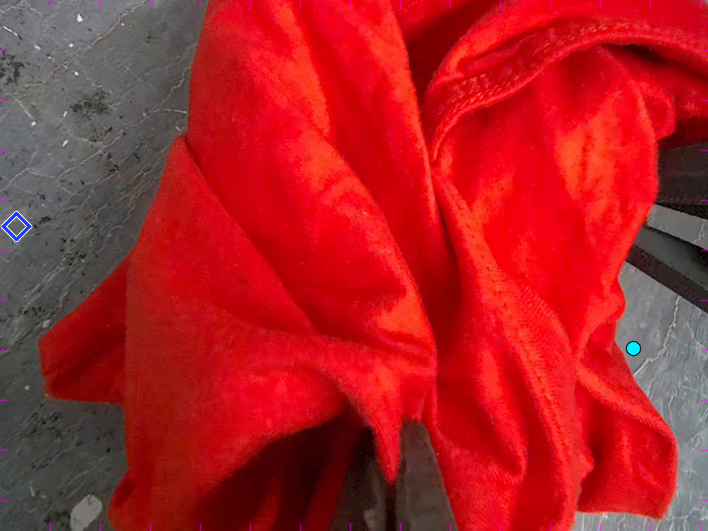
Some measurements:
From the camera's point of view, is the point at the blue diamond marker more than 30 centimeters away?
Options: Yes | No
No

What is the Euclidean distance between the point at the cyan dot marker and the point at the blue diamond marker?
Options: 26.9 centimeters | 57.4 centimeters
26.9 centimeters

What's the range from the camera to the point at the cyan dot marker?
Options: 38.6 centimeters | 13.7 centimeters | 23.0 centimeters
23.0 centimeters

